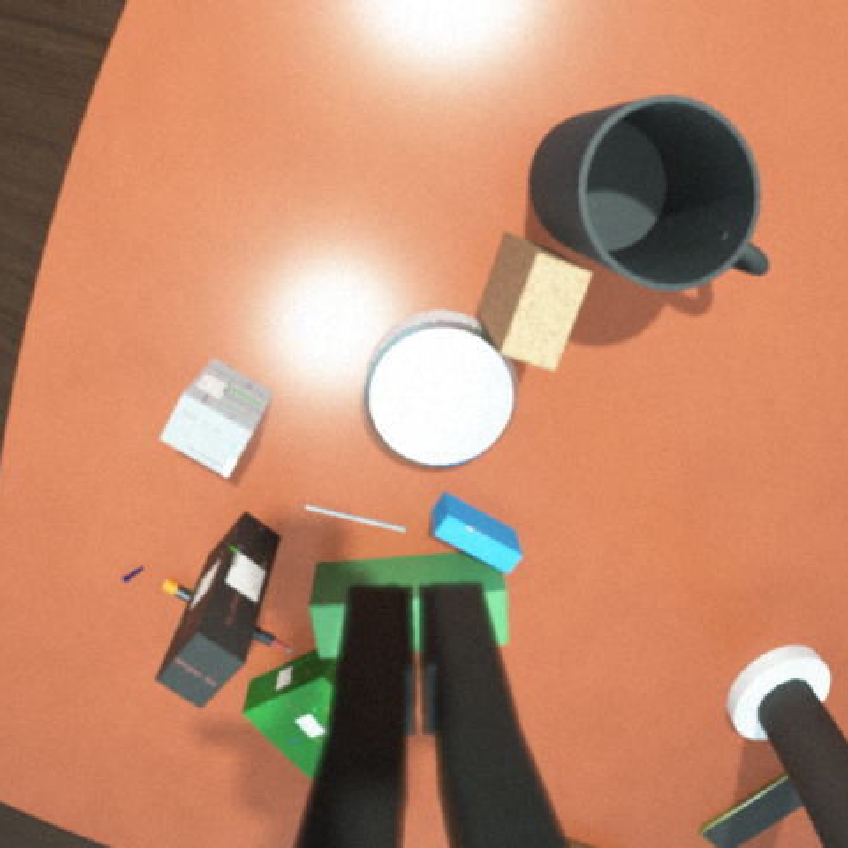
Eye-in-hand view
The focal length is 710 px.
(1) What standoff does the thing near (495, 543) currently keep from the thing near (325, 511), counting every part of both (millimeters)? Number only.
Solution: 20
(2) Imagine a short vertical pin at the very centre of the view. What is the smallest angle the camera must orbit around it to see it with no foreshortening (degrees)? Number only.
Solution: 69
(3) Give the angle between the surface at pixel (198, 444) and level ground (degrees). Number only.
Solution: 0
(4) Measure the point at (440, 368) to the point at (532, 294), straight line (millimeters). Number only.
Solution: 90
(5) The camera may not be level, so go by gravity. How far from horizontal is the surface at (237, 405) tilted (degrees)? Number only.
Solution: 90
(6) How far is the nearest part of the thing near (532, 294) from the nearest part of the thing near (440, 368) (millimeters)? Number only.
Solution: 5
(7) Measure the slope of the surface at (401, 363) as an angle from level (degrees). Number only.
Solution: 0
